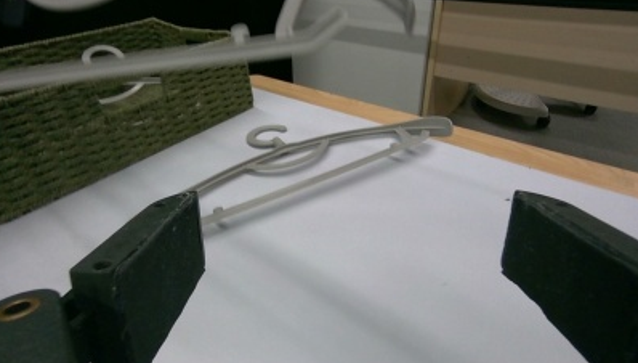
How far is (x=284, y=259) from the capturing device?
0.32 metres

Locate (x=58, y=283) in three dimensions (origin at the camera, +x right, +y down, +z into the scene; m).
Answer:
(-0.232, 0.091, 0.309)

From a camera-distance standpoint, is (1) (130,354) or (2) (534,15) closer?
(1) (130,354)

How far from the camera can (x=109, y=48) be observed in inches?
24.04

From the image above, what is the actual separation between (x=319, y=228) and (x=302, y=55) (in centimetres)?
161.7

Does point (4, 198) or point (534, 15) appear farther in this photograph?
point (534, 15)

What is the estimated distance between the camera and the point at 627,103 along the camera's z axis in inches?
45.61

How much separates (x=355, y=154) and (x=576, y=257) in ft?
1.27

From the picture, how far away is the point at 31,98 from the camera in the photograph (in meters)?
0.36

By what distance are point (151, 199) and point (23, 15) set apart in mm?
203

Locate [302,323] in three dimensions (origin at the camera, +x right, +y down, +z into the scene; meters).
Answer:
(-0.013, 0.109, 0.265)

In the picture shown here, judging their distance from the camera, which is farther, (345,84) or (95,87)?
(345,84)

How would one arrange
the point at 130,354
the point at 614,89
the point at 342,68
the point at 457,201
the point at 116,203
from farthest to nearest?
the point at 342,68 > the point at 614,89 > the point at 116,203 > the point at 457,201 > the point at 130,354

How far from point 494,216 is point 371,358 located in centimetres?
19.9

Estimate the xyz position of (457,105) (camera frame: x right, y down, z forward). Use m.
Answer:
(0.762, -0.419, 1.910)

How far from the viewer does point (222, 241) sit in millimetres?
341

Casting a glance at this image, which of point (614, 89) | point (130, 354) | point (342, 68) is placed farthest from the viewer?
point (342, 68)

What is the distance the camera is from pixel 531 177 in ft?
1.31

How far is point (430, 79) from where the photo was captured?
4.953ft

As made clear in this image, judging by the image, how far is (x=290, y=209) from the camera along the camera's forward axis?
376 millimetres

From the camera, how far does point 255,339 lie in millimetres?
257

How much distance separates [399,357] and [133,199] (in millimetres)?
333

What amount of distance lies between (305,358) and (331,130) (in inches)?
13.23
